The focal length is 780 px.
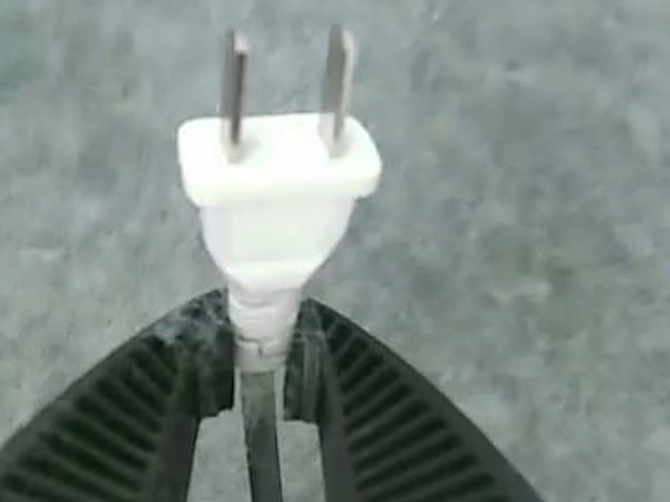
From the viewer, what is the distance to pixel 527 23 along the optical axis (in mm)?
263

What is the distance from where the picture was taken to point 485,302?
267 mm

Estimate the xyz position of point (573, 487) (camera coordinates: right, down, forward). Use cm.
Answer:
(8.4, 8.3, 28.4)

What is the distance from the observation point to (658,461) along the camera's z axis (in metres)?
0.294

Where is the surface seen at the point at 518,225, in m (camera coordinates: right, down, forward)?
(0.063, -0.009, 0.268)

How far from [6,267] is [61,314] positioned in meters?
0.020

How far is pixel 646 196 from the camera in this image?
283 millimetres

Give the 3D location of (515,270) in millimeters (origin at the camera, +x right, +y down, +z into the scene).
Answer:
(62, 7, 270)

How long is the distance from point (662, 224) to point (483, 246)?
72mm

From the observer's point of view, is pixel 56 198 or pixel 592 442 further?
pixel 592 442

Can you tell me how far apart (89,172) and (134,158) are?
0.044ft

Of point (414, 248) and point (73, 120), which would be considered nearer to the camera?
point (73, 120)

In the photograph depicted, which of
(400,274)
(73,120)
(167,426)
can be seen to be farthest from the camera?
(400,274)

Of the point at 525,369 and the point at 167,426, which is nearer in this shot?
the point at 167,426

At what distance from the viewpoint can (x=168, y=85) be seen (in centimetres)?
22.9

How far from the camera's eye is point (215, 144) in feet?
0.317

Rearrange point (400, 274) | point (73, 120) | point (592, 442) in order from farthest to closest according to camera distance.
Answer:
point (592, 442) > point (400, 274) > point (73, 120)

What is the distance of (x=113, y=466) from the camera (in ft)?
0.298

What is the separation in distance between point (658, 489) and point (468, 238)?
0.121m

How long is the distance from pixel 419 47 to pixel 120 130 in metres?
0.100

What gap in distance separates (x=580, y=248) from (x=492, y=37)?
0.080m

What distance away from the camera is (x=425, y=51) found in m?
0.253

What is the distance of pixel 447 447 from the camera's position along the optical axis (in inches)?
3.79
